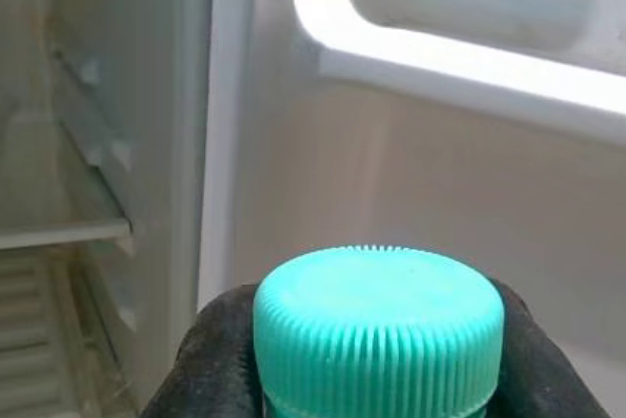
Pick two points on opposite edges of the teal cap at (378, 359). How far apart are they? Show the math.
Physical span ~ 2.8 cm
Opposite edges: (255, 359), (500, 359)
Span in pixels = 500 - 255 = 245 px
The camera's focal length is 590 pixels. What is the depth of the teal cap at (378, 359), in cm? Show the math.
Depth = focal length * physical span / span in pixels = 590 * 2.8 / 245 = 6.7 cm
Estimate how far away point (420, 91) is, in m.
0.13
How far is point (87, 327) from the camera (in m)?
0.52
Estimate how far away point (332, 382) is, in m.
0.06
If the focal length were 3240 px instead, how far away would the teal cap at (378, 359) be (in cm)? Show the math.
Depth = focal length * physical span / span in pixels = 3240 * 2.8 / 245 = 37.0 cm
